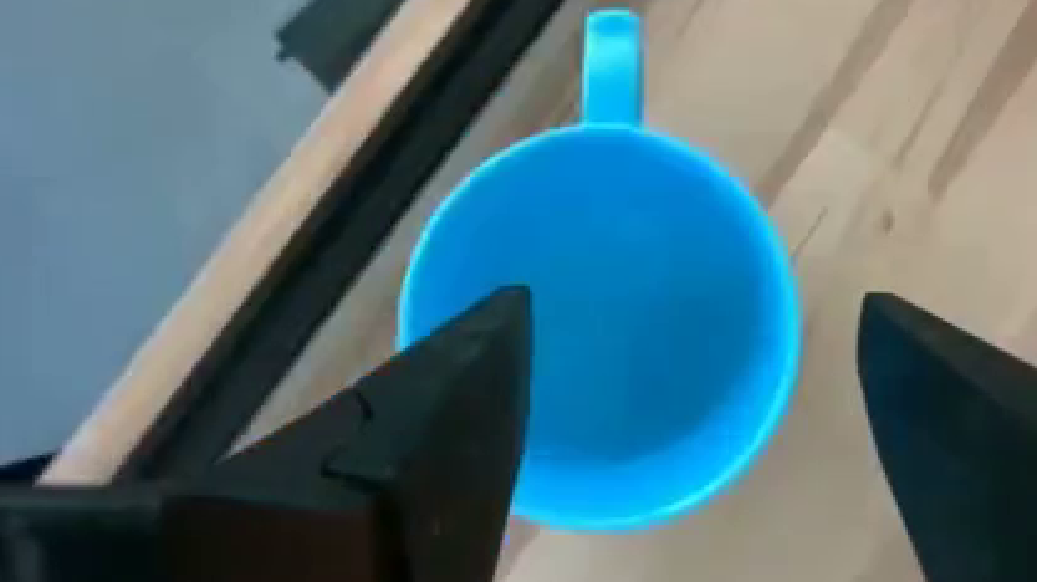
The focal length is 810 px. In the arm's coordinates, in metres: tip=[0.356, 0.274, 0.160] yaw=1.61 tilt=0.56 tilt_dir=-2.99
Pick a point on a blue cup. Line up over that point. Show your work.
Blue cup: at (608, 324)
Spot straight below the gripper: (702, 346)
Gap right in the image ≈ -0.024 m
Gap up in the image ≈ 0.005 m
Image right, in the arm's axes = (cos(yaw), sin(yaw)) = (cos(1.61), sin(1.61)) = (-0.039, 0.999)
Image up, in the arm's axes = (-sin(yaw), cos(yaw)) = (-0.999, -0.039)
Move = gap right · image right + gap up · image up = -0.024 · (-0.039, 0.999) + 0.005 · (-0.999, -0.039) = (-0.004, -0.024) m
Target = tip + move = (0.356, 0.274) + (-0.004, -0.024) = (0.352, 0.250) m
Length of the move = √((-0.004)² + (-0.024)²) = 0.024 m
Lined up already (within 0.02 m)? 0.024 ≥ 0.02, so no
